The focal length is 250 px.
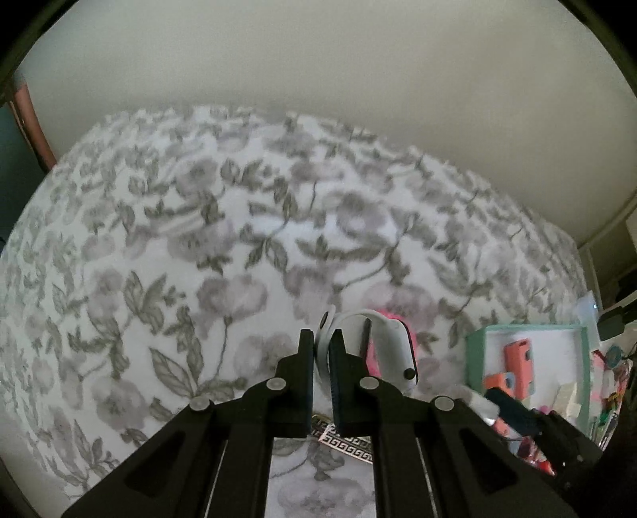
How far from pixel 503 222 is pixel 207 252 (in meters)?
0.416

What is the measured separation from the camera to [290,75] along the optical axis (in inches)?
12.44

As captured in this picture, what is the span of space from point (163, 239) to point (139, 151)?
235 mm

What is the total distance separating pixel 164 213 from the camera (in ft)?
0.802

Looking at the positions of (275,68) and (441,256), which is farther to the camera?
(275,68)

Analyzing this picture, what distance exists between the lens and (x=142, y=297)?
19.9 cm

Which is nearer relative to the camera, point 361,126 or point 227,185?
point 227,185

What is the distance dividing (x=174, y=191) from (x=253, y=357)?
22.7 cm

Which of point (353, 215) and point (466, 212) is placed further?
point (466, 212)

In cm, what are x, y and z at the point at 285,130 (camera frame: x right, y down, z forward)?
(-4.9, -21.8, 32.7)

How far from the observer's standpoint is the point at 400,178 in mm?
303

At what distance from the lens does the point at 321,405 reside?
181mm

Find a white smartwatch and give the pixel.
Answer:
(392,347)

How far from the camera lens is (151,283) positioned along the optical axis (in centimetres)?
20.6

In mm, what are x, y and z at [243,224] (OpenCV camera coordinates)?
(-74, -49, 231)

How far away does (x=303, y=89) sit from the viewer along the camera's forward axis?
0.334m

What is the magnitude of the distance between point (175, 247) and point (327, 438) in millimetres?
223

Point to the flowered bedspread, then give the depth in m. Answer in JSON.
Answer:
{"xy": [239, 247], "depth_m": 0.234}

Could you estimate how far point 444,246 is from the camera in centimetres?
25.6
